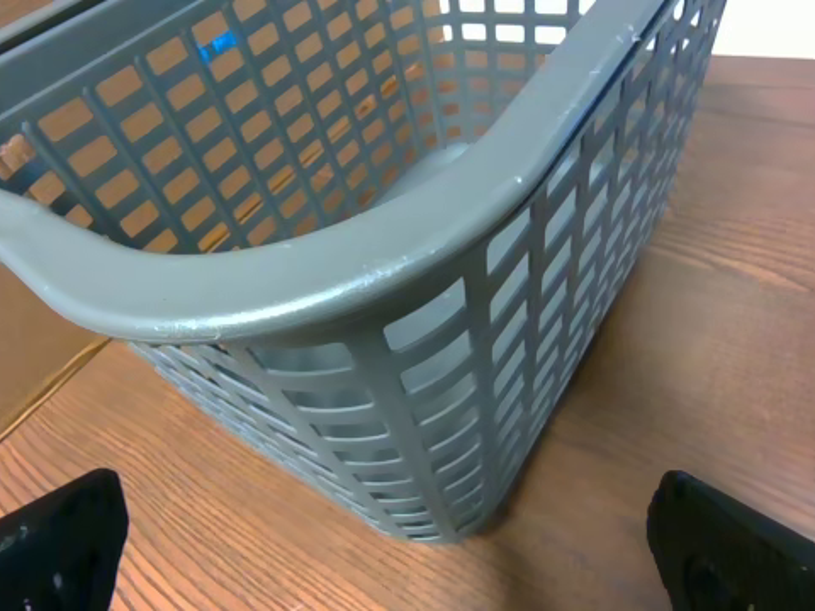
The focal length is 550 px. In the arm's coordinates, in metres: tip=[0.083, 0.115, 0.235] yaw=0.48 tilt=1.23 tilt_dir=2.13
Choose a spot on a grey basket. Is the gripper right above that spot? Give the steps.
Grey basket: at (335, 133)
Spot straight below the gripper: below the image
Error right in the image ≈ -0.069 m
Error up in the image ≈ 0.380 m
Image right, in the arm's axes = (cos(yaw), sin(yaw)) = (cos(0.48), sin(0.48)) = (0.887, 0.462)
Image up, in the arm's axes = (-sin(yaw), cos(yaw)) = (-0.462, 0.887)
Move = error right × image right + error up × image up = -0.069 × (0.887, 0.462) + 0.380 × (-0.462, 0.887) = (-0.237, 0.305) m
New position = tip + move = (0.083, 0.115) + (-0.237, 0.305) = (-0.154, 0.420) m
Length of the move = √((-0.237)² + 0.305²) = 0.386 m
Lined up (within 0.02 m)? 0.386 ≥ 0.02, so no
